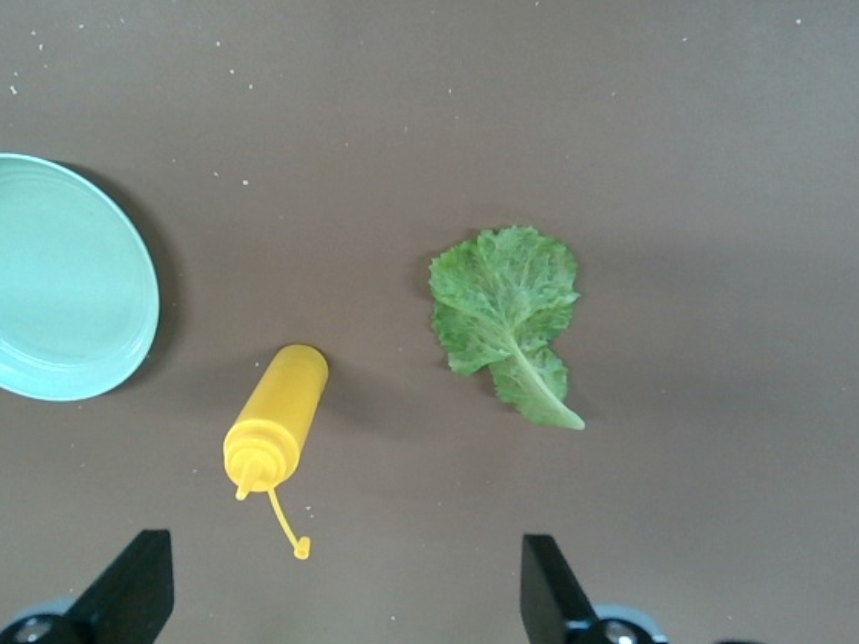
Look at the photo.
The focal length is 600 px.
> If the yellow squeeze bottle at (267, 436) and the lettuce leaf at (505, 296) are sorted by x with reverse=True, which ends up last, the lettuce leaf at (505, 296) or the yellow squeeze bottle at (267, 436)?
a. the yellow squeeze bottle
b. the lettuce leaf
a.
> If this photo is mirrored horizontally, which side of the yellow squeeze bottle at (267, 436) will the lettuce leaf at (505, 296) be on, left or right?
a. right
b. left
b.
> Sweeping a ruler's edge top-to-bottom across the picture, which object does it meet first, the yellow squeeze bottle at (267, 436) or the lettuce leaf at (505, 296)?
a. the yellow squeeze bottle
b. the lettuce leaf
b.
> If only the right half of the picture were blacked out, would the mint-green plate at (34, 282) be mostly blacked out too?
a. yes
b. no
b.
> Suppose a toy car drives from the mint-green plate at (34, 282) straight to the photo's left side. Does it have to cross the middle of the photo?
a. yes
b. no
b.
